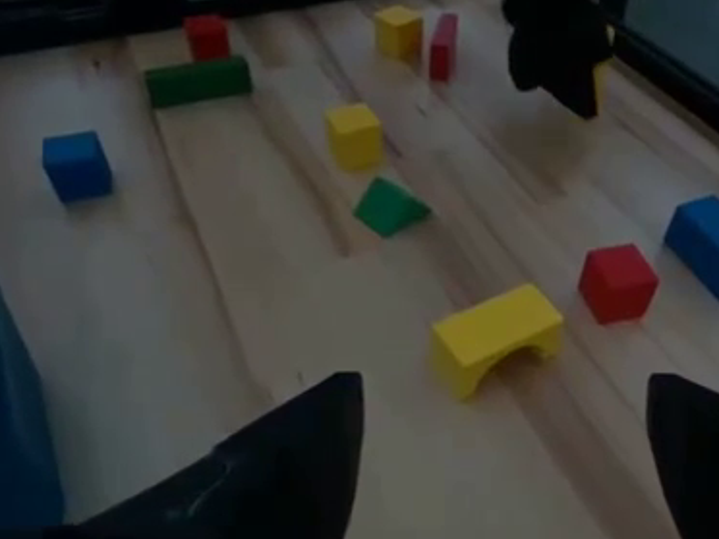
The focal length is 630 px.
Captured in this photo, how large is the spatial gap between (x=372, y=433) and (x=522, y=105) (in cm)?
31.3

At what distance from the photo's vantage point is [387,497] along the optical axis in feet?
0.897

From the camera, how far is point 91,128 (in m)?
0.481

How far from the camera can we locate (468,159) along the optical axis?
44.3cm

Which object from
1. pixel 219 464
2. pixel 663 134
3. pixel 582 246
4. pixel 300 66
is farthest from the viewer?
pixel 300 66

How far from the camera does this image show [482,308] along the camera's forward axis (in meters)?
0.308

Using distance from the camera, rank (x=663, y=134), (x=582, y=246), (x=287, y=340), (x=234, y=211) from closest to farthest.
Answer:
(x=287, y=340) → (x=582, y=246) → (x=234, y=211) → (x=663, y=134)

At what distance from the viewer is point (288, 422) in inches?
3.36

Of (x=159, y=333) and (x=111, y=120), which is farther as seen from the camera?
(x=111, y=120)

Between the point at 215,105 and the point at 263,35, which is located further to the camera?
the point at 263,35

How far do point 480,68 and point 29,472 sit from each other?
441 mm

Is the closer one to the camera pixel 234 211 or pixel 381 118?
pixel 234 211

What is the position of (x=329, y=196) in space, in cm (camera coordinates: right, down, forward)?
(-1.8, -4.8, 41.9)

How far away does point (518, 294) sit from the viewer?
1.028 ft

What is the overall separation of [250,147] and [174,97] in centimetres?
8.2

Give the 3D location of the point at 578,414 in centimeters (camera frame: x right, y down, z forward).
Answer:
(10.8, 7.1, 29.6)

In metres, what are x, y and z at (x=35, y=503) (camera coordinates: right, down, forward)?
(-0.119, 0.087, 0.248)

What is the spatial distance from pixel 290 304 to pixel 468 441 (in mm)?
126

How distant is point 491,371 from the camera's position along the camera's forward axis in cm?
31.6

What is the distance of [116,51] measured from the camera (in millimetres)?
561

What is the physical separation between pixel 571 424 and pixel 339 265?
0.160 m

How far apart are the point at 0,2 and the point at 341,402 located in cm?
61.2

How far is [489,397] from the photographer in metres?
0.306
